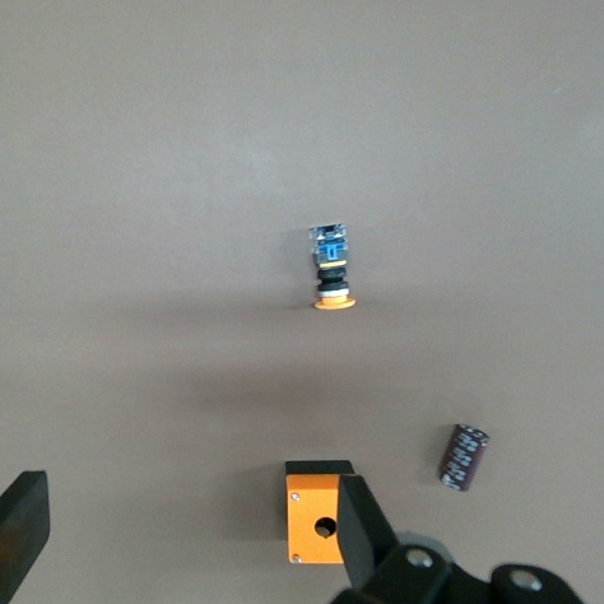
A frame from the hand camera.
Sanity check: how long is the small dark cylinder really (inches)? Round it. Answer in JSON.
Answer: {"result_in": 3}
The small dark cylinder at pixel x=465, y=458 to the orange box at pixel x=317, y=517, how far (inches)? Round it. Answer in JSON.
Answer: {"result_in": 6}
